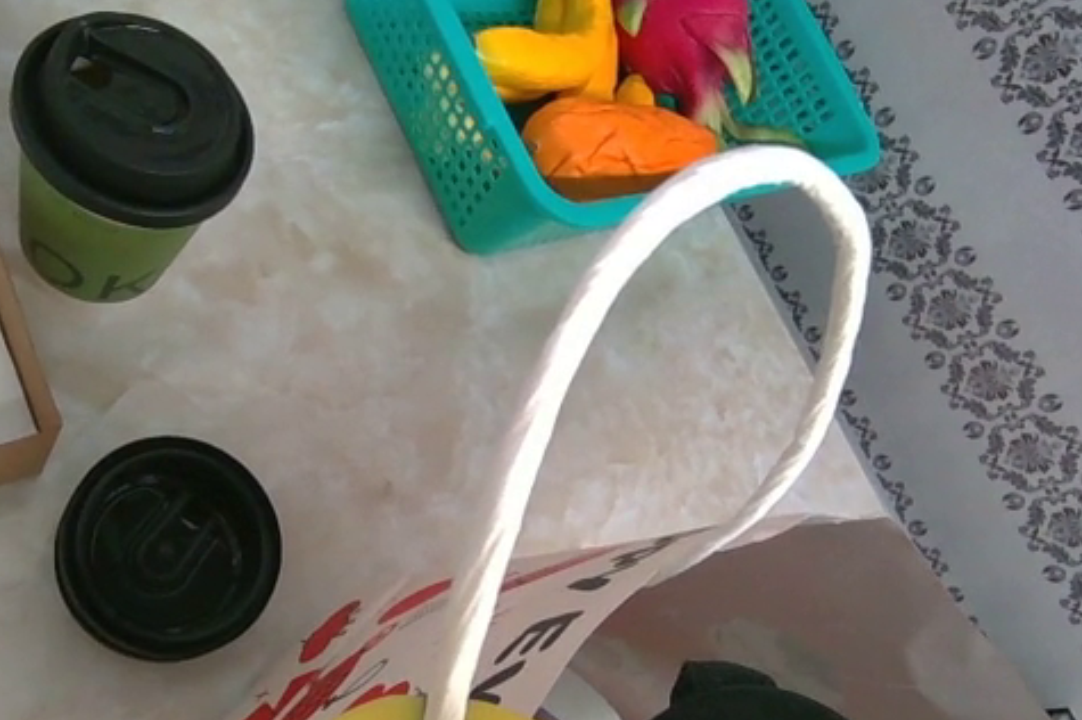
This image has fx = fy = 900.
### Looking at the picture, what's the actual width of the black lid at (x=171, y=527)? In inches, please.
Around 3.5 in.

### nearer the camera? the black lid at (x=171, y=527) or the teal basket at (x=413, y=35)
The black lid.

